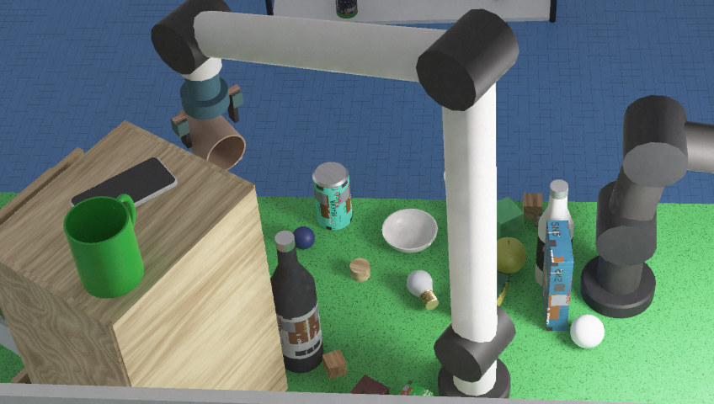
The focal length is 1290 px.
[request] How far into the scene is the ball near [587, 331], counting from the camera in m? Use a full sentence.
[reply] Seen from the camera, the ball near [587, 331] lies at a depth of 2.14 meters.
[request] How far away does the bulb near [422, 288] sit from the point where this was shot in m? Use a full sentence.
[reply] The photo places the bulb near [422, 288] at a depth of 2.24 meters.
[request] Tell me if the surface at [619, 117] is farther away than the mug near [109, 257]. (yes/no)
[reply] Yes
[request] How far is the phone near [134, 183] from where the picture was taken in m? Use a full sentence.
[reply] The camera is separated from the phone near [134, 183] by 1.81 meters.
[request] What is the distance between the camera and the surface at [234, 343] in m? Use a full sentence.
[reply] In this image, the depth of the surface at [234, 343] is roughly 1.94 meters.
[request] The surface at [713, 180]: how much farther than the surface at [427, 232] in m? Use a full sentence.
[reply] Measured from the camera, the surface at [713, 180] sits behind the surface at [427, 232] by 0.91 meters.
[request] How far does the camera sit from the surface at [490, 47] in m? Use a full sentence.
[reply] The surface at [490, 47] appears at a camera distance of 1.59 meters.
